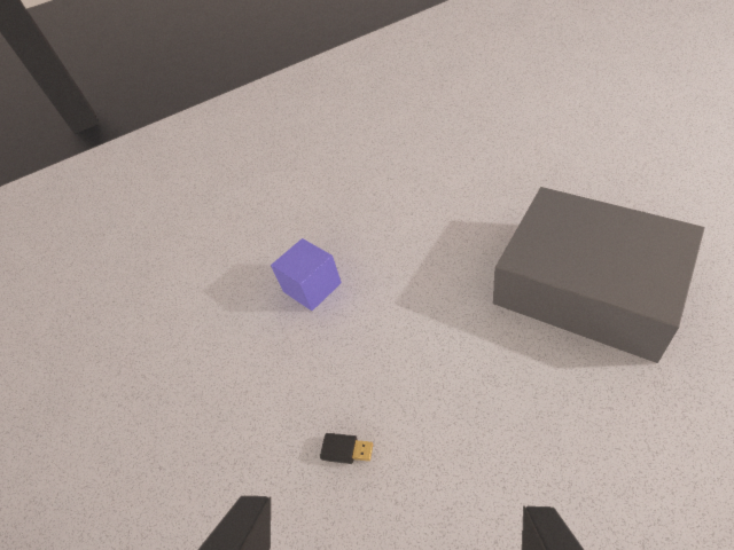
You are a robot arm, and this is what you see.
Find the difference in distance from the camera, the cube seen at 306,274 versus the USB stick seen at 345,448.
(a) 1.4 inches
(b) 2.8 inches
(c) 0.7 inches
(b)
Tell me the distance from the viewpoint to the box seen at 600,270.
(a) 76.9 inches
(b) 42.9 inches
(c) 13.3 inches
(d) 23.9 inches
(c)
Is the distance from the camera to the surface at 96,509 smaller than the distance from the camera to the surface at 410,217?
(a) Yes
(b) No
(a)
Distance of the surface at 312,515 from the lens?
(a) 7.7 inches
(b) 12.3 inches
(b)
the depth at the surface at 61,73?
(a) 200.0 inches
(b) 80.7 inches
(c) 51.3 inches
(d) 127.1 inches
(b)
Which is closer to the camera if you compare the surface at 599,89 and the surface at 32,469?
(a) the surface at 599,89
(b) the surface at 32,469
(b)
Tell me the distance from the camera to the surface at 338,215.
(a) 35.2 inches
(b) 19.5 inches
(c) 10.8 inches
(d) 6.0 inches
(b)
